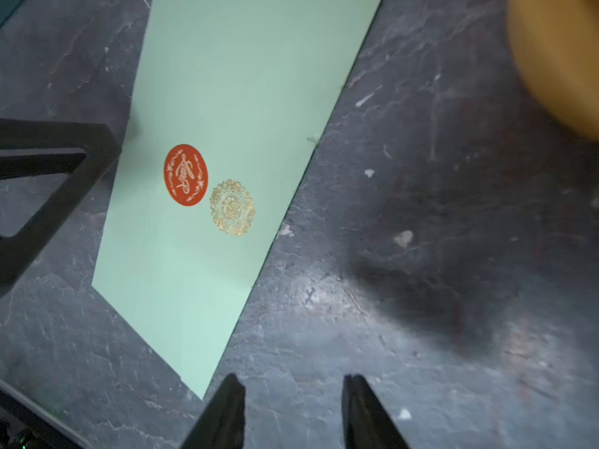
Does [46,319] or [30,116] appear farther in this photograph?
[46,319]

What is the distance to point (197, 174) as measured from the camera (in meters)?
0.156

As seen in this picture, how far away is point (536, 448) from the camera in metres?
0.113

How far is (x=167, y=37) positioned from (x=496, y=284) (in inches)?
6.94

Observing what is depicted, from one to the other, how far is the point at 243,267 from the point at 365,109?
0.090 metres

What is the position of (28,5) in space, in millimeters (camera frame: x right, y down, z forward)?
(-175, -132, 191)

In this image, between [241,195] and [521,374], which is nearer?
[521,374]

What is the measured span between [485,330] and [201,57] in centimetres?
16.1

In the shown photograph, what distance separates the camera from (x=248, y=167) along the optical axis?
0.142m

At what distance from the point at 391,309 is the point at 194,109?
12.6cm

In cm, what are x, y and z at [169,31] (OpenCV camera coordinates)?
(-6.5, -8.9, 14.7)

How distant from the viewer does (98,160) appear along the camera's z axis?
14.5cm

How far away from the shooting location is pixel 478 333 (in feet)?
0.373

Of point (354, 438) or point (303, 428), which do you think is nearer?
point (354, 438)

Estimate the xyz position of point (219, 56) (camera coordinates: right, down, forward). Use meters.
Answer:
(-0.037, -0.073, 0.138)

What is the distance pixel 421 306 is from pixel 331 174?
61 millimetres

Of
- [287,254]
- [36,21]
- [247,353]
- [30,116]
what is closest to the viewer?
[287,254]

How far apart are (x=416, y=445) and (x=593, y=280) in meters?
0.090

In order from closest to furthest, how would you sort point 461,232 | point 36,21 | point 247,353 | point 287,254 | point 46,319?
1. point 461,232
2. point 287,254
3. point 247,353
4. point 36,21
5. point 46,319

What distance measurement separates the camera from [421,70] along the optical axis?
0.105 meters

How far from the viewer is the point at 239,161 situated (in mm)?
144

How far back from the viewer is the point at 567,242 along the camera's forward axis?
3.83 inches

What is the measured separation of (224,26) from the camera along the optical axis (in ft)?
0.440
